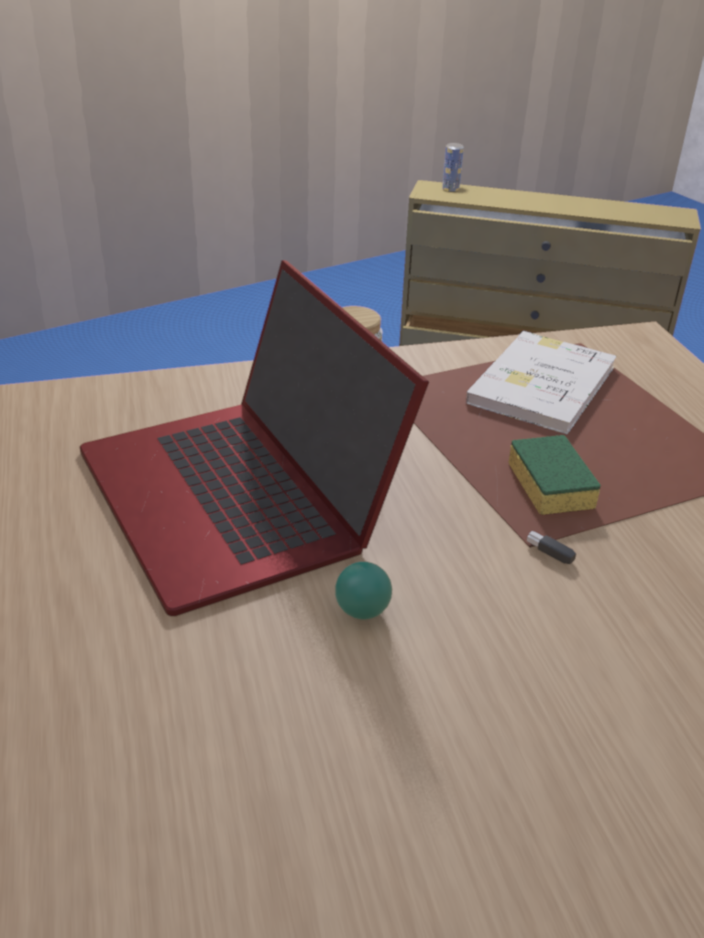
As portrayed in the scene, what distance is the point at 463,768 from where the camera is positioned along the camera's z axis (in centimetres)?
78.5

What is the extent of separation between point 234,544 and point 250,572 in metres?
0.047

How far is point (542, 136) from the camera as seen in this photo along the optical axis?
4.124m

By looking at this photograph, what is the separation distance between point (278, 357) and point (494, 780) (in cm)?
58.0

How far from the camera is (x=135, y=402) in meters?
1.244

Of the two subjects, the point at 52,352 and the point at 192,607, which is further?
the point at 52,352

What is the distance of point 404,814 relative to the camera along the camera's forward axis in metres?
0.748

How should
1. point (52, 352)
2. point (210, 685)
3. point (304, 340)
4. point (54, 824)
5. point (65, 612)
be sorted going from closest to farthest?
1. point (54, 824)
2. point (210, 685)
3. point (65, 612)
4. point (304, 340)
5. point (52, 352)

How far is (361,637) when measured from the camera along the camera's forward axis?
90.6cm

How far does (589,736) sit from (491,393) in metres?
0.550

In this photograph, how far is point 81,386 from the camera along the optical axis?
1.274m

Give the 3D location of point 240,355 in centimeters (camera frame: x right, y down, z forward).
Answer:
(-38.4, -39.0, 322.1)

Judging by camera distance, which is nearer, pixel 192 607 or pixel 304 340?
pixel 192 607

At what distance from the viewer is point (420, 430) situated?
121.0 centimetres

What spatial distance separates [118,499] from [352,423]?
0.914 ft

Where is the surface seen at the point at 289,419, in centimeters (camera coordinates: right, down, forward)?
(-7.5, -6.0, 112.3)

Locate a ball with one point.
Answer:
[363, 590]

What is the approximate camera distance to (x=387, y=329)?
3.420 metres

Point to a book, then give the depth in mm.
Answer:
(542, 381), 1284 mm
